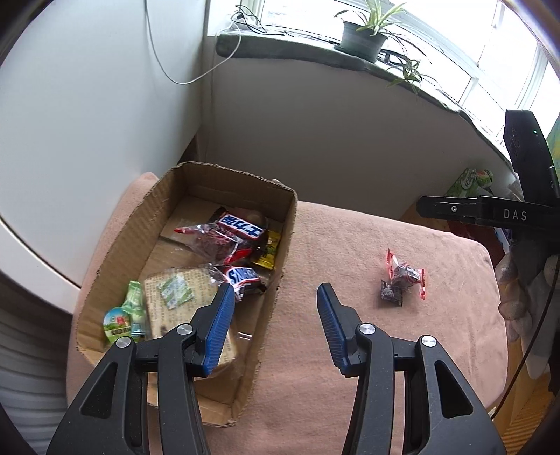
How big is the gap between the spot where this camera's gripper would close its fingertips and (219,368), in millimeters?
99

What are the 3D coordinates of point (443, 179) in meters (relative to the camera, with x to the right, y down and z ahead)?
(0.753, -0.240, 0.725)

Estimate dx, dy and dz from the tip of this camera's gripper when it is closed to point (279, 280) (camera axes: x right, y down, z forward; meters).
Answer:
(0.003, 0.008, 0.059)

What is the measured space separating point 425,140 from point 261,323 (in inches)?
31.82

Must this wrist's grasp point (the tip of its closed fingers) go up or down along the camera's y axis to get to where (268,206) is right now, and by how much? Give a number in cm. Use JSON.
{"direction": "up", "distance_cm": 6.9}

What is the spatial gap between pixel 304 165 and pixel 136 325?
28.74 inches

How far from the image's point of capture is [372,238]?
0.312 meters

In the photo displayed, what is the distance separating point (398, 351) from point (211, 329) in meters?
0.075

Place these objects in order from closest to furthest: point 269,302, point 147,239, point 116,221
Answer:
point 269,302, point 147,239, point 116,221

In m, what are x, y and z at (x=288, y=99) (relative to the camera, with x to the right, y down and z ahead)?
(0.039, -0.396, 0.553)

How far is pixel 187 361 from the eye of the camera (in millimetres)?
62

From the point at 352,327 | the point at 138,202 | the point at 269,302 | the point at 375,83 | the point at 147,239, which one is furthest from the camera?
the point at 375,83

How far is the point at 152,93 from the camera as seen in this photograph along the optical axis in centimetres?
29.2

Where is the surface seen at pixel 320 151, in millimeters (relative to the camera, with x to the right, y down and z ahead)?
(158, -285, 708)

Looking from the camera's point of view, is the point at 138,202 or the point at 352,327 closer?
the point at 352,327

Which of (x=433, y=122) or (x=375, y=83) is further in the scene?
(x=433, y=122)

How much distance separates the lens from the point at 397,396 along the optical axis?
18.1cm

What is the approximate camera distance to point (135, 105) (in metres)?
0.257

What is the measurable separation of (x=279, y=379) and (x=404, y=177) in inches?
34.26

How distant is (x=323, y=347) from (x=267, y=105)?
63.5 centimetres

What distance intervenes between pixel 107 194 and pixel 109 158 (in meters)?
0.055

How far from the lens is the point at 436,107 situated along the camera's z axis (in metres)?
0.475

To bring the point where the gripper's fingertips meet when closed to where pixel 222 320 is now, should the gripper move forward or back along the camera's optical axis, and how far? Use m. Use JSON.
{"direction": "back", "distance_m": 0.041}

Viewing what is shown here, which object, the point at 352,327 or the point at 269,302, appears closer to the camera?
the point at 352,327

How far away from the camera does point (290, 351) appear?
0.208 meters

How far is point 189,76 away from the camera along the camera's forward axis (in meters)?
0.412

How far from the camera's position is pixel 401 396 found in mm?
181
